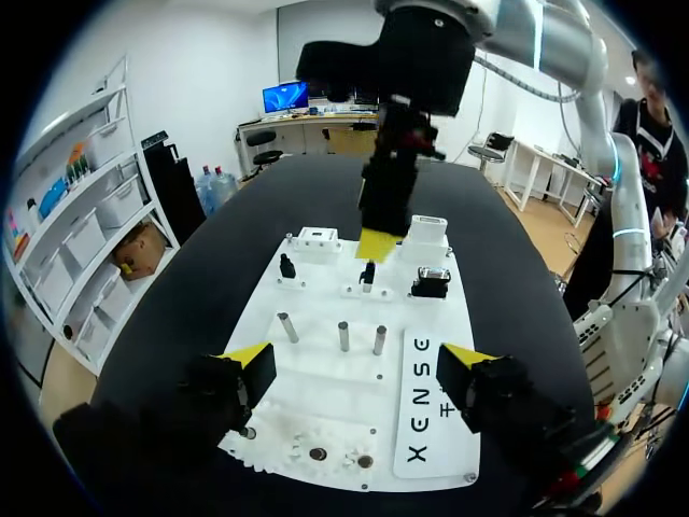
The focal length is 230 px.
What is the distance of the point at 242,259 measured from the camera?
1.027 ft

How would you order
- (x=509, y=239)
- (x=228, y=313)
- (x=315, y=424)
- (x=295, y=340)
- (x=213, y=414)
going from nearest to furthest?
(x=213, y=414)
(x=315, y=424)
(x=295, y=340)
(x=228, y=313)
(x=509, y=239)

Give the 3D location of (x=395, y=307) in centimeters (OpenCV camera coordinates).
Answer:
(4.4, 4.8, 24.2)

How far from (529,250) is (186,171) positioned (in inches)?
76.24

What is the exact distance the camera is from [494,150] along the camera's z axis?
1765 millimetres

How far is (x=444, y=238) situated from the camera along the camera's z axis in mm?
276

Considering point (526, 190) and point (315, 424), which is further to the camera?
point (526, 190)

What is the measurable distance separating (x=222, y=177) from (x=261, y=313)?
1.866m

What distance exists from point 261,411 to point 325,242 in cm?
21.9

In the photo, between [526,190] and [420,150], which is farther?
[526,190]

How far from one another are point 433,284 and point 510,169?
9.036ft

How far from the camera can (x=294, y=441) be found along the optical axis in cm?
13.0

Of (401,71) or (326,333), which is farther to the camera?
(326,333)

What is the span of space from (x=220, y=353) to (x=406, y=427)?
19.6cm

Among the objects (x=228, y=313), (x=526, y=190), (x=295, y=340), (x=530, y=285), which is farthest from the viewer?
(x=526, y=190)

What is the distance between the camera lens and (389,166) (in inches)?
5.23

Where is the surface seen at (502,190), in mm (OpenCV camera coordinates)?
(1811, -901, 2264)

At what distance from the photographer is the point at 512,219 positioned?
40.8 cm

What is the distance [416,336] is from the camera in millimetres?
213

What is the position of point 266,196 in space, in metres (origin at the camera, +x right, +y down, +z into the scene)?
(-0.203, -0.153, 0.476)

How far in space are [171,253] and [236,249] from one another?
1.419m

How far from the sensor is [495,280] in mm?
272

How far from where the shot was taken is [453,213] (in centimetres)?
40.8
